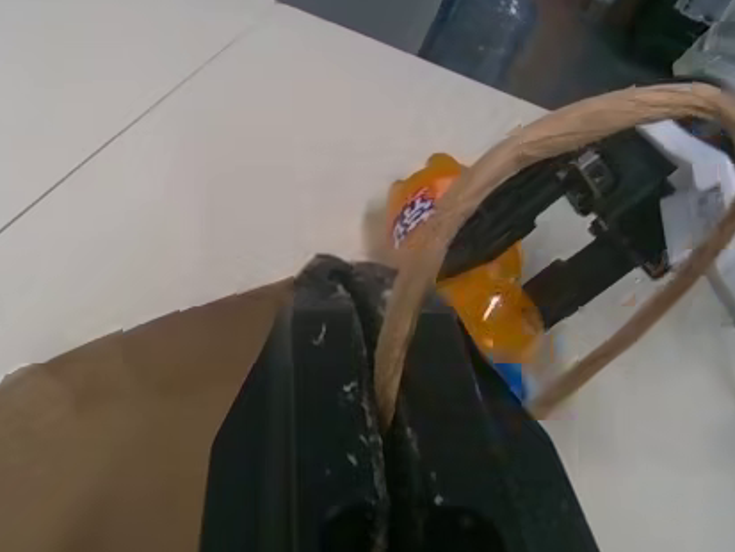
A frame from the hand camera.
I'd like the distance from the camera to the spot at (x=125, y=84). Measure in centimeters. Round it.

43

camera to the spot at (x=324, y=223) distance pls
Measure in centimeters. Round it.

39

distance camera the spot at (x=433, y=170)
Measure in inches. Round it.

14

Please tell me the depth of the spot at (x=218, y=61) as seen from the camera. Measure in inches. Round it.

19

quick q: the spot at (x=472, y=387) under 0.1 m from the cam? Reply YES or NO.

YES

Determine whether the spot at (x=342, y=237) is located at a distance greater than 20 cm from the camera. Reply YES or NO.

YES

